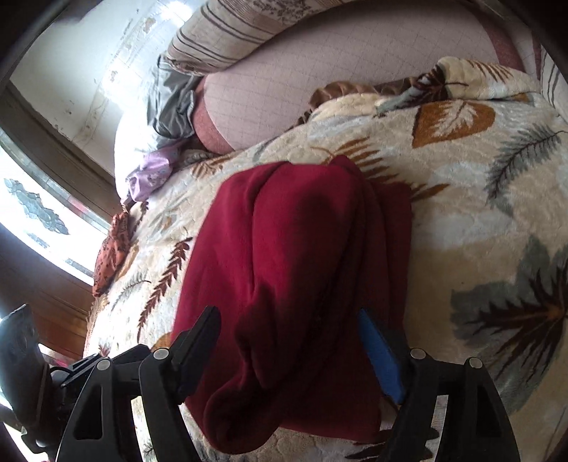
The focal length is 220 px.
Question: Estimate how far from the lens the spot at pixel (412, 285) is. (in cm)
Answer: Roughly 14.8 centimetres from the viewpoint.

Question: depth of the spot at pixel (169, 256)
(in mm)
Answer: 365 millimetres.

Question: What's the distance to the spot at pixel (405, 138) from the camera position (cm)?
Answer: Depth: 21.8 centimetres.

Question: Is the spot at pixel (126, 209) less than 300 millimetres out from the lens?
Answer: nope

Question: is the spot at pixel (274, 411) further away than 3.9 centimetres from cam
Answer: yep

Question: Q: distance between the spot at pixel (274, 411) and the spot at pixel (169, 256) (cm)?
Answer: I get 34.9 centimetres.

